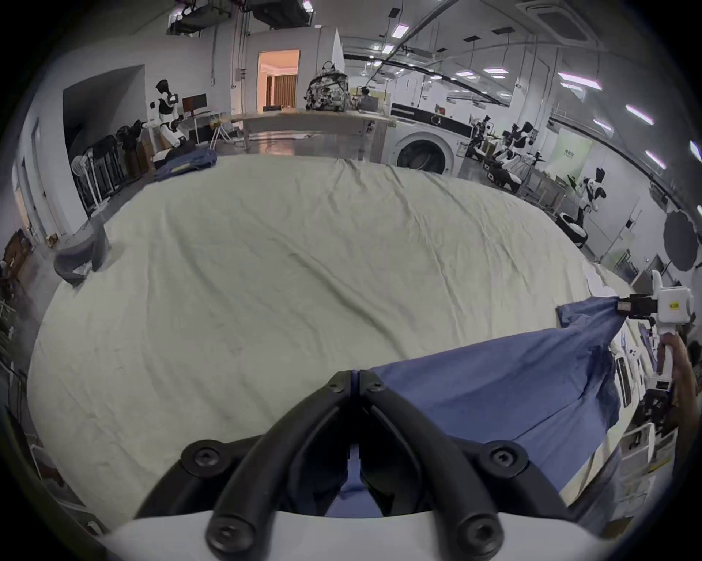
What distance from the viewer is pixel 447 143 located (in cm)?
109.1

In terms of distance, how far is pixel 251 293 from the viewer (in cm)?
26.9

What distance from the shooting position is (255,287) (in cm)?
27.6

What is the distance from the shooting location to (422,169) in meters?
1.27

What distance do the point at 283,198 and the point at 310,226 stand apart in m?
0.14

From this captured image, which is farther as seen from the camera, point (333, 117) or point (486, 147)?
point (486, 147)

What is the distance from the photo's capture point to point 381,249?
0.37 metres

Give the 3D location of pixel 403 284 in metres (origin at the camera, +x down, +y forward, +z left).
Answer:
(0.006, 0.321, -0.083)

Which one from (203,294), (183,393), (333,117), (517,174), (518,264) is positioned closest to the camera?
(183,393)

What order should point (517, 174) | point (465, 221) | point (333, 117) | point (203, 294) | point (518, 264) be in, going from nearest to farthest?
point (203, 294)
point (518, 264)
point (465, 221)
point (333, 117)
point (517, 174)

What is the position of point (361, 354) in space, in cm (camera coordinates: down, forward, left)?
(8.8, 23.8, -1.2)

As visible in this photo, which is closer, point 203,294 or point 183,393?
point 183,393

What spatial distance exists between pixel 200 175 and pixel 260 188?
297 millimetres

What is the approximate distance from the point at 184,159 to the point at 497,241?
112.7 cm

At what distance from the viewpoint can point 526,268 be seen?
16.00 inches

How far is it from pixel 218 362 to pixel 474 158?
7183 mm

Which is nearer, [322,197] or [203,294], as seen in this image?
[203,294]

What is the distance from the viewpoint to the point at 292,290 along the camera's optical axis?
0.28 m

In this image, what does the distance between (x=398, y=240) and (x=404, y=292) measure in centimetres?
13.0

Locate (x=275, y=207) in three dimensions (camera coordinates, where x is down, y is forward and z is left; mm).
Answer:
(-161, 419, 167)

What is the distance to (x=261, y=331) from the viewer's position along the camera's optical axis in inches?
9.32

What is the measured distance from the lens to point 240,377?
0.20m

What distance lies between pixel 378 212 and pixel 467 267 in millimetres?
229
